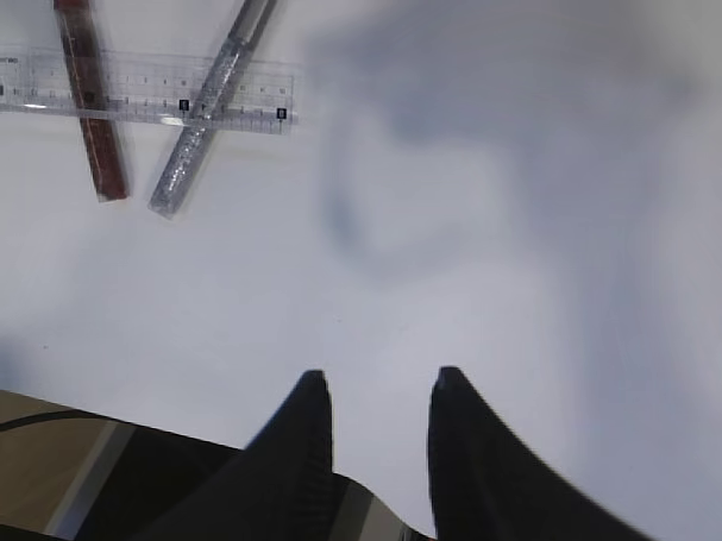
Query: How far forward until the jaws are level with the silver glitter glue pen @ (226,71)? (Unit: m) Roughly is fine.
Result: 0.21 m
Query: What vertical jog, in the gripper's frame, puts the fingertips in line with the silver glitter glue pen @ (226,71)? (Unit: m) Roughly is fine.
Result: 0.04 m up
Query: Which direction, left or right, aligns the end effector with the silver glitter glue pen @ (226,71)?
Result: left
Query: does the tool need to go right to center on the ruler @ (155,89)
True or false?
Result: false
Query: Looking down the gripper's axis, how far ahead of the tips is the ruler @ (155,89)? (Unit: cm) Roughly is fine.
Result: 22 cm
